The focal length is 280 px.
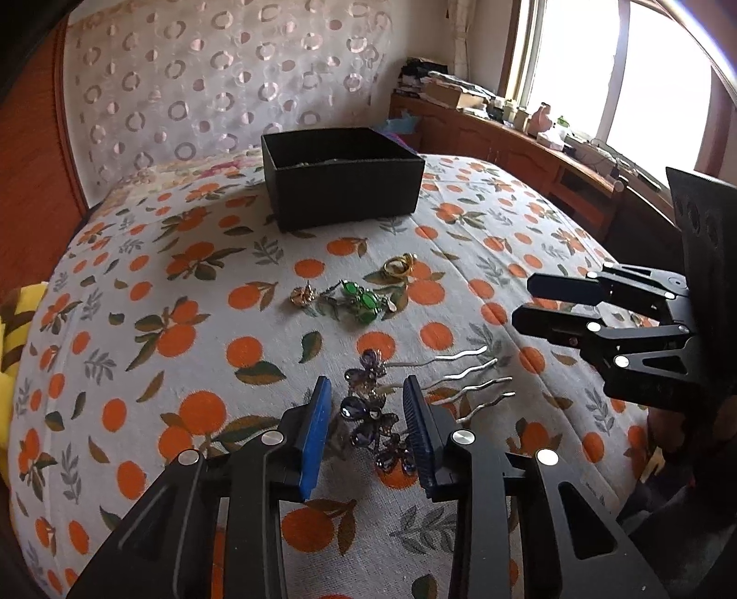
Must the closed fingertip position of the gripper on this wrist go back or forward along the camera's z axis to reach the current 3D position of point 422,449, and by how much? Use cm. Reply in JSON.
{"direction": "back", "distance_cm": 5.3}

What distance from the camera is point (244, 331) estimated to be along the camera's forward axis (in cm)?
15.3

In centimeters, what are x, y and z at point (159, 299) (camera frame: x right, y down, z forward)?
(-14.8, -1.0, 16.1)

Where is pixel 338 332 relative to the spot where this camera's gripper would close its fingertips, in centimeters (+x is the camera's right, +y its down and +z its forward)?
(-1.7, -2.4, 3.0)

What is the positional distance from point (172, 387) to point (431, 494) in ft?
0.450

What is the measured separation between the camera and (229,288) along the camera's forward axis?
0.570 feet

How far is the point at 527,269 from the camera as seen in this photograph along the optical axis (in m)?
0.223

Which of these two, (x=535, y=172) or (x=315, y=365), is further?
(x=535, y=172)

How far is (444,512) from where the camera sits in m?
0.100

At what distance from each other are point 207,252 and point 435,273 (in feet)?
0.588

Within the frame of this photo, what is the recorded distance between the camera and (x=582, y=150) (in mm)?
1040

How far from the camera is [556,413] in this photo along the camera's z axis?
0.442 feet

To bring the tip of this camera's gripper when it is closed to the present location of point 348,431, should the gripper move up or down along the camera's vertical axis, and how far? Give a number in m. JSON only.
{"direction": "down", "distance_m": 0.020}

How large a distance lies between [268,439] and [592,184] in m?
1.387

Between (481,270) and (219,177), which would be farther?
(219,177)

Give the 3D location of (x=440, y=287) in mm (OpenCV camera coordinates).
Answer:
(50, -18, 193)

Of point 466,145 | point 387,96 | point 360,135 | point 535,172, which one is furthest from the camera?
point 387,96

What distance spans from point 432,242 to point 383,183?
0.065m

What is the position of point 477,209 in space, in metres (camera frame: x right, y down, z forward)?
(0.122, -0.116, 0.287)

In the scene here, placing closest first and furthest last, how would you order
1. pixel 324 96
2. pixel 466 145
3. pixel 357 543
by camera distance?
pixel 357 543 → pixel 466 145 → pixel 324 96

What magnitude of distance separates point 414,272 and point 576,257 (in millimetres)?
214

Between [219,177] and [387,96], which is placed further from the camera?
[387,96]

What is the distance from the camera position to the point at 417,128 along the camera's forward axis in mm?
1659

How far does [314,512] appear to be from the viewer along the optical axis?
96 millimetres

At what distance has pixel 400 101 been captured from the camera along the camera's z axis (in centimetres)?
171.9

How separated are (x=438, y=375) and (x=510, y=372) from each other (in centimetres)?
4.7

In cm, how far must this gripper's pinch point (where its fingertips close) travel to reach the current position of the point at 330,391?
2.3
